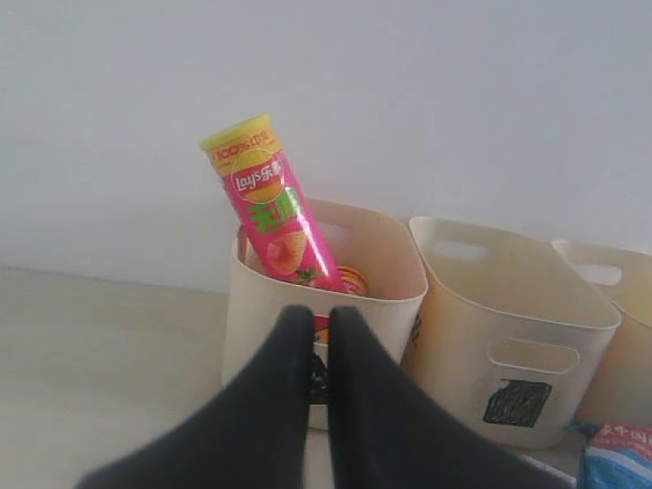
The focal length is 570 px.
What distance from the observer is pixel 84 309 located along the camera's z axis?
0.64 meters

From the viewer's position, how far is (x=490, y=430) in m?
0.53

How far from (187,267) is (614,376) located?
48.0 cm

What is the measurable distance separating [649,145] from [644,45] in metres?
0.12

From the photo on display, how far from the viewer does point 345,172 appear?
2.204ft

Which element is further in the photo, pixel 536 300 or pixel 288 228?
pixel 536 300

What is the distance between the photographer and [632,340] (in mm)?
539

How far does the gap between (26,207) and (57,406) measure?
0.27 meters

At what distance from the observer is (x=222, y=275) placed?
0.71 m

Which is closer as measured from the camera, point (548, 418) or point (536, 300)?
point (548, 418)

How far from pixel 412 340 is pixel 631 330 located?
202 millimetres

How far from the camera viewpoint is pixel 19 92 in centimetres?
61.1

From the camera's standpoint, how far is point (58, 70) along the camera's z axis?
0.60 m

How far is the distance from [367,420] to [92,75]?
2.065 ft

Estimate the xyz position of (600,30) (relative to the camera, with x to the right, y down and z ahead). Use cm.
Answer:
(30.0, -23.5, 61.8)

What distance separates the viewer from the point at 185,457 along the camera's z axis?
0.208ft

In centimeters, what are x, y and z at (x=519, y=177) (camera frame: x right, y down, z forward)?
(23.3, -8.1, 68.8)

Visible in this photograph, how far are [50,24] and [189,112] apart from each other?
0.533 feet

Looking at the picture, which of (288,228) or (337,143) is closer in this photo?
(288,228)

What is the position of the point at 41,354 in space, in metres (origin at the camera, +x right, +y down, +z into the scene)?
(-0.270, 0.103, 0.554)

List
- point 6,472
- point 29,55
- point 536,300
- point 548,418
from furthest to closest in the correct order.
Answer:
point 536,300, point 29,55, point 548,418, point 6,472

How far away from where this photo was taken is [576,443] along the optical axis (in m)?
0.57

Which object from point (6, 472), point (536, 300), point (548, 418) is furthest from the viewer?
point (536, 300)
